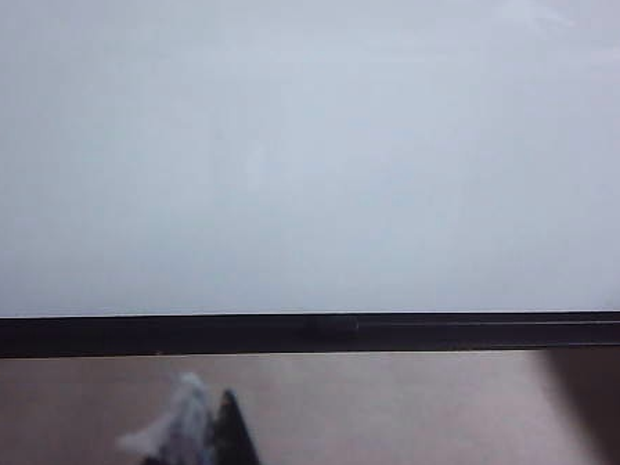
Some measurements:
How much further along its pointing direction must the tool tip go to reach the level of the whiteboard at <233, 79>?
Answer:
Roughly 30.4 centimeters.
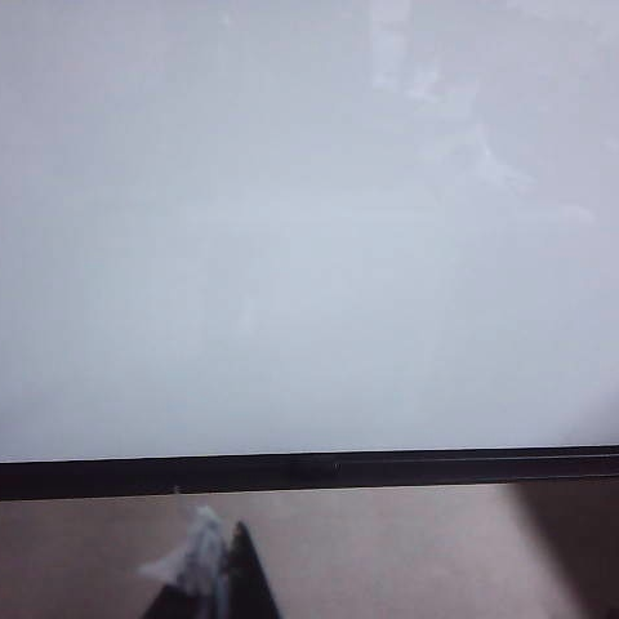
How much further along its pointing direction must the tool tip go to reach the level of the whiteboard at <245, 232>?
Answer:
Roughly 30.4 centimeters.
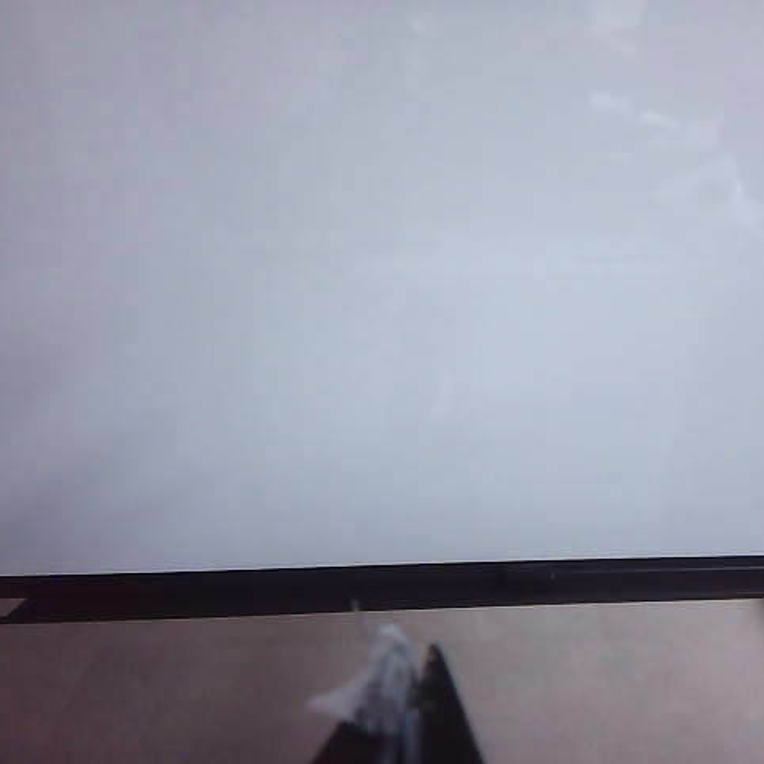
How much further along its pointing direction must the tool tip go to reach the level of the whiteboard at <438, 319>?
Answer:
Roughly 30.3 centimeters.
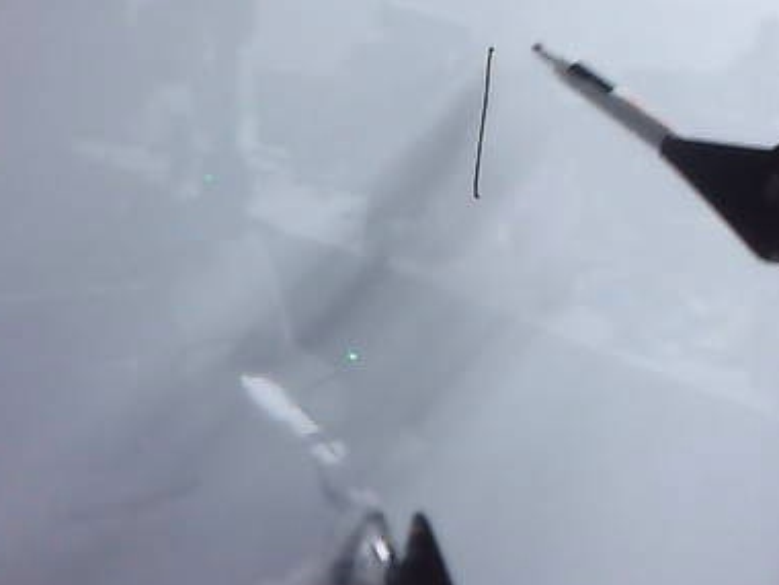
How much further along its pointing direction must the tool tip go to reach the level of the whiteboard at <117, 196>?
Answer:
Roughly 29.2 centimeters.
